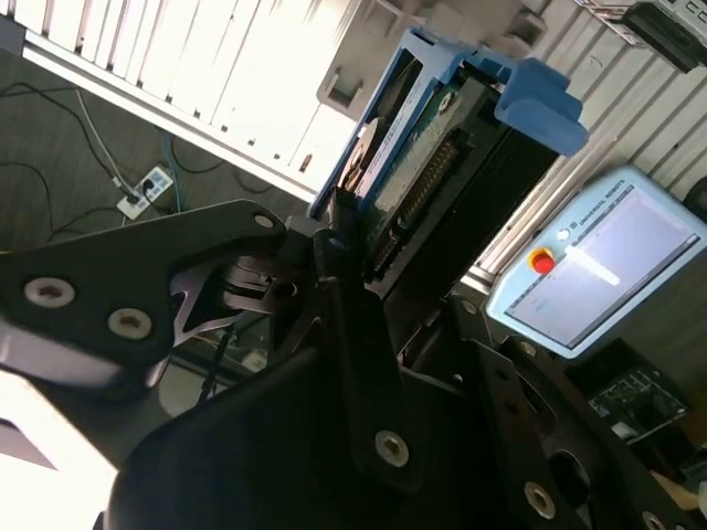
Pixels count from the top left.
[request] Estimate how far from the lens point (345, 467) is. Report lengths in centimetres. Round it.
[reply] 6 cm.
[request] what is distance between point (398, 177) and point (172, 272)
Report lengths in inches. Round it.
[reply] 3 in.
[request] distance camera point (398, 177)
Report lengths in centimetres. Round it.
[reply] 13 cm.
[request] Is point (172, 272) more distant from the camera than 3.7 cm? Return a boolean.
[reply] True
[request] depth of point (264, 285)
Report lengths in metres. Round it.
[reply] 0.11 m.
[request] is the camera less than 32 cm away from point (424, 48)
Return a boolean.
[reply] True
